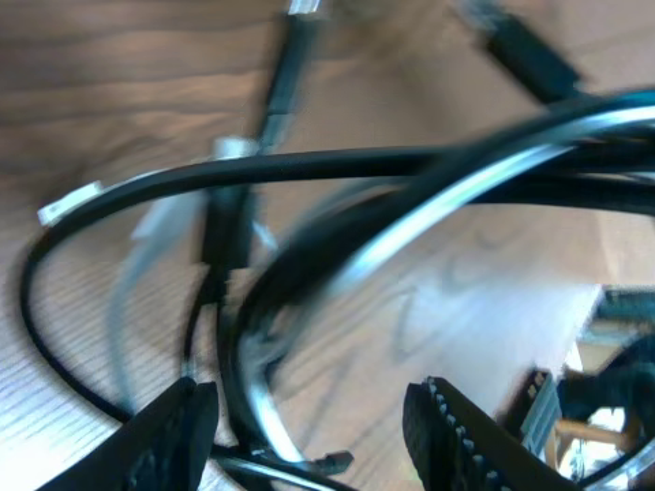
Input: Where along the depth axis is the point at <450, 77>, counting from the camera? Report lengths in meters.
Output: 0.438 m
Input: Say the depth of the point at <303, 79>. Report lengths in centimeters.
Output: 29.9 cm
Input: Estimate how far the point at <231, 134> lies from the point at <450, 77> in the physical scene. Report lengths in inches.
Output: 10.7 in
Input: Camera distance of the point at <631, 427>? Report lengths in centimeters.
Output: 161.8 cm
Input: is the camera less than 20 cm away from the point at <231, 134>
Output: no
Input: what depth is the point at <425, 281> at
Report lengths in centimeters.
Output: 39.1 cm
